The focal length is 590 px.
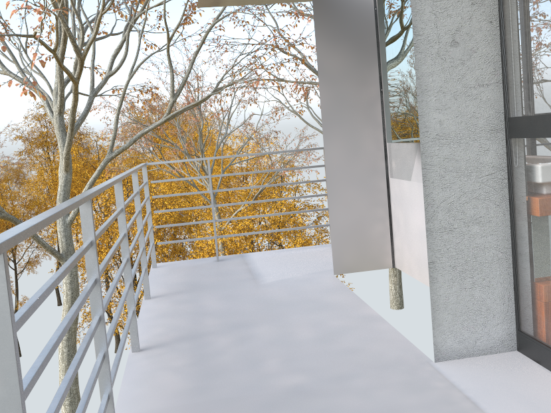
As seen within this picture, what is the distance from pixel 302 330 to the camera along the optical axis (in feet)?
10.9

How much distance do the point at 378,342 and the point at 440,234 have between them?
71cm

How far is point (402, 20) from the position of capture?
3.33 m

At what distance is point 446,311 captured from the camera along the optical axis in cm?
271

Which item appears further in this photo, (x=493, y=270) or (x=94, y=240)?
(x=493, y=270)

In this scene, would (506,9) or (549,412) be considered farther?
(506,9)

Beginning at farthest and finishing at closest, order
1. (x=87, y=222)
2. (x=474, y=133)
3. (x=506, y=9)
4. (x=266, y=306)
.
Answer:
(x=266, y=306) → (x=506, y=9) → (x=474, y=133) → (x=87, y=222)

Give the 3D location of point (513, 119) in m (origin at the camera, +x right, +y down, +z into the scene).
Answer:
(1.05, -0.38, 2.59)

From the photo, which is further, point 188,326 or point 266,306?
point 266,306

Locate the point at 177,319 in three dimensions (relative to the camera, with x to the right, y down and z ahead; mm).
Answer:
(-617, 705, 3720)

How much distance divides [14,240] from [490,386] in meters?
2.03

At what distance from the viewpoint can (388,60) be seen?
11.9 feet

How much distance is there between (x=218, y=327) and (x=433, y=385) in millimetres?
1409

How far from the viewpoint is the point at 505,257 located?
2.73 meters

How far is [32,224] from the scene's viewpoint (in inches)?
50.5

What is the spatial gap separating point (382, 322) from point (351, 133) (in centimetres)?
161

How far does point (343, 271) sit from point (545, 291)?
2366mm

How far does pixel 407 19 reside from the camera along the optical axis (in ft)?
10.7

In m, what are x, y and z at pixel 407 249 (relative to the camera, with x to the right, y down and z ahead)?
(0.95, 0.31, 4.28)

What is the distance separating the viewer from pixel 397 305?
20.5 metres

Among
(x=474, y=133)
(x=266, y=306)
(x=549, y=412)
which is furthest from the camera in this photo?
(x=266, y=306)

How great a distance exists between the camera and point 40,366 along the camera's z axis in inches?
49.7

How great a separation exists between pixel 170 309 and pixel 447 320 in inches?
76.4
